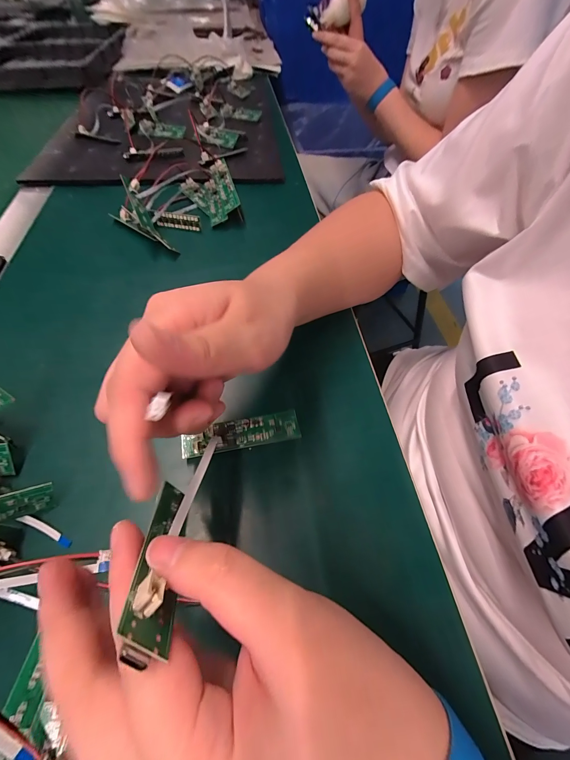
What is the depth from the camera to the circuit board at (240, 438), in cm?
21.8
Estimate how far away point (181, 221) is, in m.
0.357
